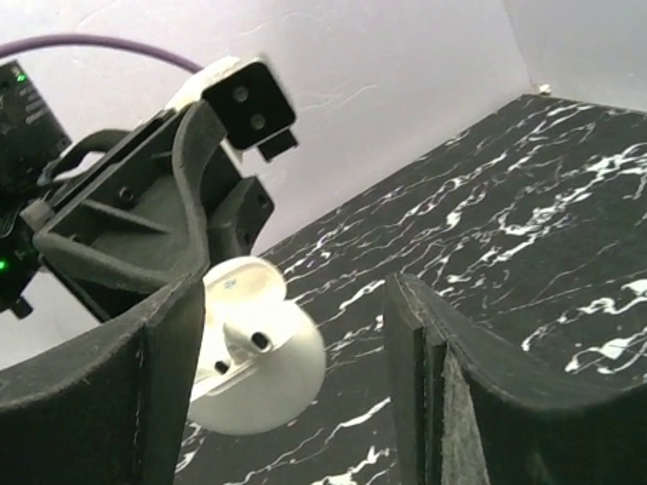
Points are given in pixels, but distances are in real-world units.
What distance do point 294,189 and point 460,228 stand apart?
0.853 ft

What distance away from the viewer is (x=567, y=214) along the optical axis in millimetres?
507

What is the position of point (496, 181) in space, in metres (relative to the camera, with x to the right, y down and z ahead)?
(0.189, -0.067, 0.611)

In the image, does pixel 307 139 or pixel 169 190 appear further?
pixel 307 139

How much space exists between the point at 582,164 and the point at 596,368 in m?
0.271

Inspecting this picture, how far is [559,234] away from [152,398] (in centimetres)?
45.6

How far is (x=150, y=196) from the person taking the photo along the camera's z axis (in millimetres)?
240

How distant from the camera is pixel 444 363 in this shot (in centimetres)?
8.7

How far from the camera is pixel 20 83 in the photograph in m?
0.279

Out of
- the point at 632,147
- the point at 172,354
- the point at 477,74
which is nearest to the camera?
the point at 172,354

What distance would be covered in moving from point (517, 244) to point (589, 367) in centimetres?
15.9

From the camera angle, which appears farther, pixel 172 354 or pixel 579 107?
pixel 579 107

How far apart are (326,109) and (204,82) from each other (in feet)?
1.442

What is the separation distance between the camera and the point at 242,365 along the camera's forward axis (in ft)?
0.548

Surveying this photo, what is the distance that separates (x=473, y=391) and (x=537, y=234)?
46.6 centimetres

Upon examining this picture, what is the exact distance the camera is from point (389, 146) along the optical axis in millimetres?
768

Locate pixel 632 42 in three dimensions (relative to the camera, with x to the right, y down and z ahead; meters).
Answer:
(0.330, -0.215, 0.588)

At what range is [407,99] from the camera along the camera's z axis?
75.3 centimetres

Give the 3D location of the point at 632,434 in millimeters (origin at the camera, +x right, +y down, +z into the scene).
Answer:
(24, 15, 43)

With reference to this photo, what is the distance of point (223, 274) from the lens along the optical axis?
17.7 centimetres

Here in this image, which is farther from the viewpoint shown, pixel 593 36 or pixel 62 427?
pixel 593 36

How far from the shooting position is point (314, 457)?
41.2 centimetres

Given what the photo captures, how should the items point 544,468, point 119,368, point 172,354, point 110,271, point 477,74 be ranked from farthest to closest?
point 477,74
point 110,271
point 172,354
point 119,368
point 544,468
